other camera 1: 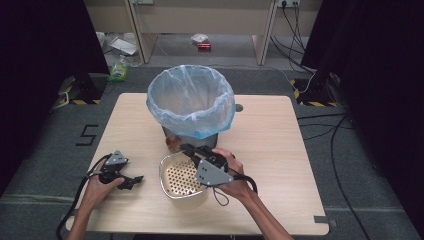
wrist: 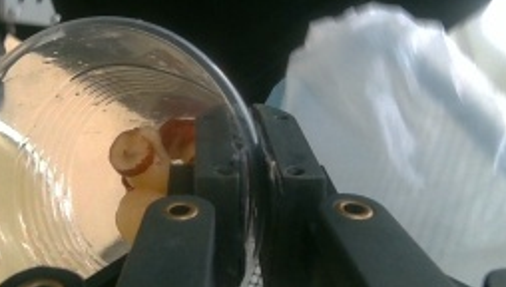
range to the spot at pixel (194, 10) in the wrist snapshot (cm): 131.6
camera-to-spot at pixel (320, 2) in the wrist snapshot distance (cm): 136.9
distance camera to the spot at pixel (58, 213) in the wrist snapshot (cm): 15.7
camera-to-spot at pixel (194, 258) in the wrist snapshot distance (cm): 6.1
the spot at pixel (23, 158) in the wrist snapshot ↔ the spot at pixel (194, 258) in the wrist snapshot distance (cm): 11.9
